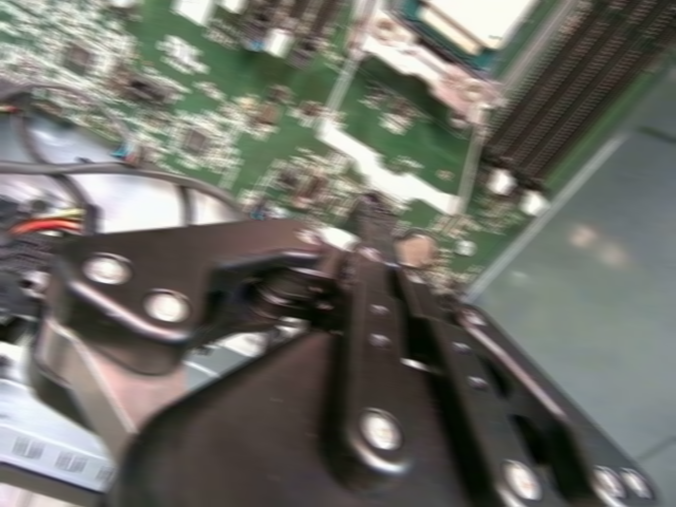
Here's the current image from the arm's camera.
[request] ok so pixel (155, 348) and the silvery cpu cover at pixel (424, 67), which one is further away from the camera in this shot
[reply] the silvery cpu cover at pixel (424, 67)
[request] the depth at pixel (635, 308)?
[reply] ~20 cm
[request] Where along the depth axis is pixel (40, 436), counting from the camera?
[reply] ~18 cm
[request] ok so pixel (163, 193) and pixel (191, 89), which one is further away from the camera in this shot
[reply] pixel (163, 193)
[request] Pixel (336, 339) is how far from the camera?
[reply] ~9 cm
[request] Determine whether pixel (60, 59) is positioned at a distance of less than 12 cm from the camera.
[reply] no
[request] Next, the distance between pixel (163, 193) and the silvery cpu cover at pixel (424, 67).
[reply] ~15 cm
